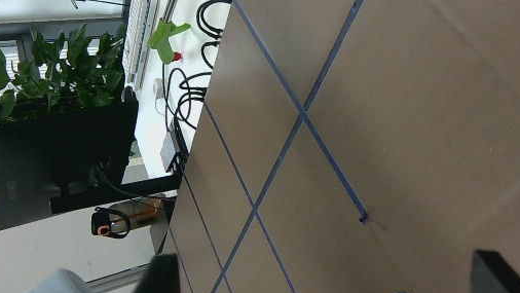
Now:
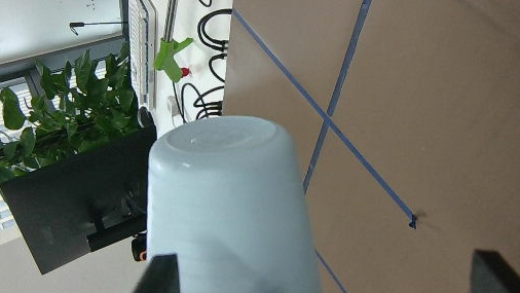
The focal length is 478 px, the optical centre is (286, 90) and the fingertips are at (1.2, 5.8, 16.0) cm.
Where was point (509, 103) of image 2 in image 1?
[465, 113]
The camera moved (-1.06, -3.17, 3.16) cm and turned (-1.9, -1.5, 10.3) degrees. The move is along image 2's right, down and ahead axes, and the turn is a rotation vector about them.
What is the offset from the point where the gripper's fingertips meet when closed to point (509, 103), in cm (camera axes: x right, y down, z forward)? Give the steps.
Match in image 1: (465, 113)
Lens distortion: small
Corrected for the turn = (465, 113) rotated by (1.9, 1.5, -10.3) degrees = (479, 64)
Disparity in y = 64 - 103 = -39 px
Pixels from centre = 64 - 90 = -26 px
Depth = (focal length * move down - pixels from centre * move ahead) / disparity = (478 * (-3.17) - (-26) * 3.16) / (-39) = (-1515.26 - (-82.16)) / (-39) = -1433.1 / (-39) = 36.7 cm
Right of the camera = (x - centre x) * depth / focal length = (509 - 286) * 36.7 / 478 = 17.1 cm
Down from the camera = (y - centre y) * depth / focal length = (103 - 90) * 36.7 / 478 = 1.0 cm
From the fingertips = (right, down, depth) - fingertips = (17.1, 1.0, 36.7) - (1.2, 5.8, 16.0) = (15.9, -4.8, 20.7) cm
Would the fingertips close on that exact spot? no
